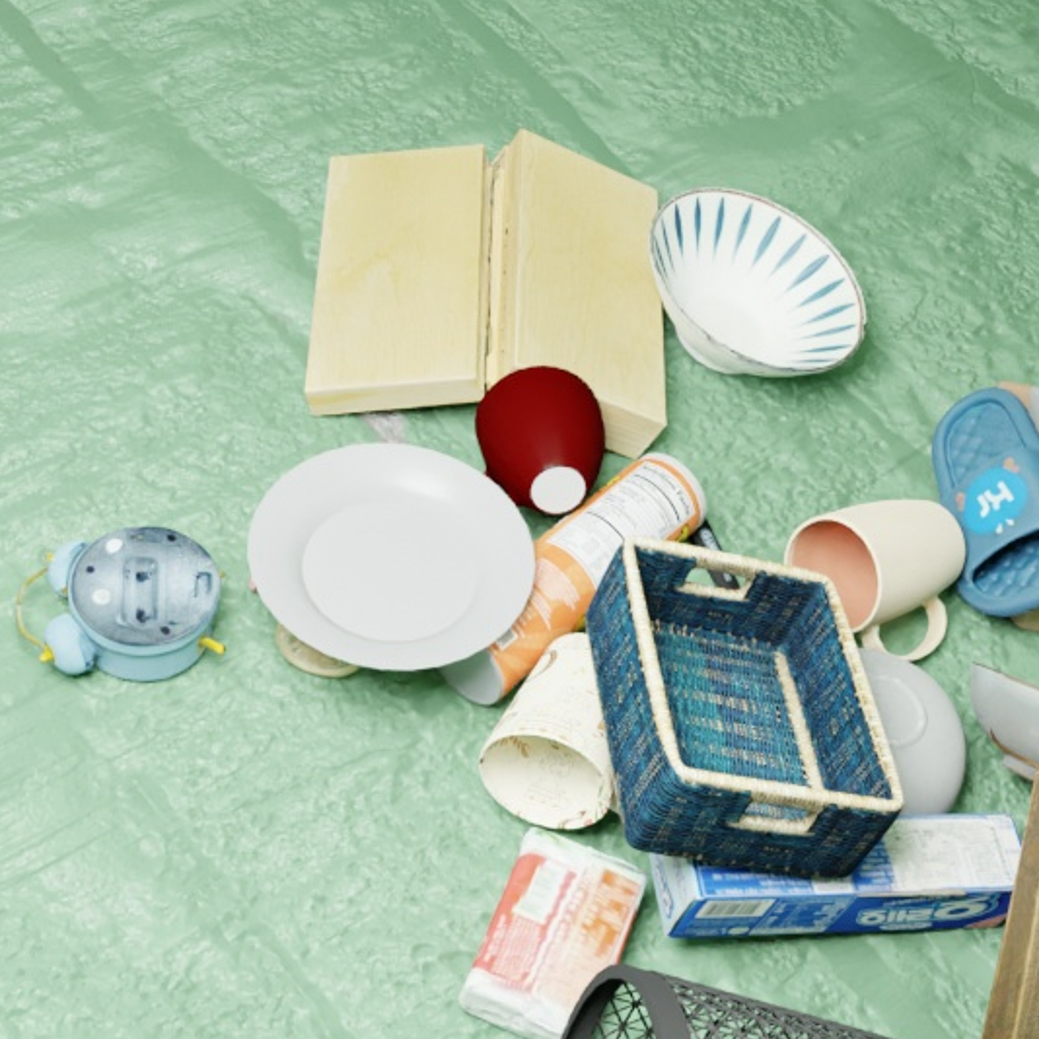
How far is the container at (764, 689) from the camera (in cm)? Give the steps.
Opposite edges: (744, 556), (744, 868)
Physical size parallel to the image plane ≈ 17.9 cm
Apparent size = 868 - 556 = 312 px
Focal length ≈ 1790 px
Depth = focal length * physical size / apparent size = 1790 * 17.9 / 312 = 102.7 cm
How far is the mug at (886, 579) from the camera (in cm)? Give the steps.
Opposite edges: (783, 559), (964, 559)
Physical size parallel to the image plane ≈ 12.2 cm
Apparent size = 964 - 783 = 181 px
Depth = focal length * physical size / apparent size = 1790 * 12.2 / 181 = 120.7 cm
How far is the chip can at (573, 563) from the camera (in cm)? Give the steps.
Opposite edges: (447, 682), (690, 471)
Physical size parallel to the image plane ≈ 20.8 cm
Apparent size = sqrt((690 - 447)^2 + (682 - 471)^2) = 322 px
Depth = focal length * physical size / apparent size = 1790 * 20.8 / 322 = 115.6 cm
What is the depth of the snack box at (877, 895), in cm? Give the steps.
Opposite edges: (654, 886), (1018, 867)
Physical size parallel to the image plane ≈ 21.5 cm
Apparent size = sqrt((1018 - 654)^2 + (886 - 867)^2) = 364 px
Depth = focal length * physical size / apparent size = 1790 * 21.5 / 364 = 105.7 cm
